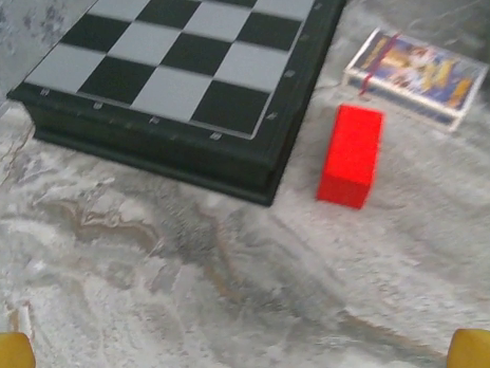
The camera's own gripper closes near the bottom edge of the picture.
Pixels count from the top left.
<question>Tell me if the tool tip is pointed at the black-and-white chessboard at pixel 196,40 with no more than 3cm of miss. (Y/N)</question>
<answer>N</answer>
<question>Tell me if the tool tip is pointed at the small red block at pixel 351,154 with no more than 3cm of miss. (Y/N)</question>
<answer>N</answer>
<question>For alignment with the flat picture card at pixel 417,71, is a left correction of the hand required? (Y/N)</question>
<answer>N</answer>
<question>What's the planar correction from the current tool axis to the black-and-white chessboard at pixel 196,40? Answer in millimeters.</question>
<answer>29mm to the left, 47mm up</answer>
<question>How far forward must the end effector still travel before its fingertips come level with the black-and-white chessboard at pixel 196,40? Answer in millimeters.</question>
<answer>about 242mm</answer>
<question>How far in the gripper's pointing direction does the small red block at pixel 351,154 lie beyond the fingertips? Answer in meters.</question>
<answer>about 0.167m</answer>
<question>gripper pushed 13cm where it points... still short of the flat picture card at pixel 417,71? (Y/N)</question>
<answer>Y</answer>
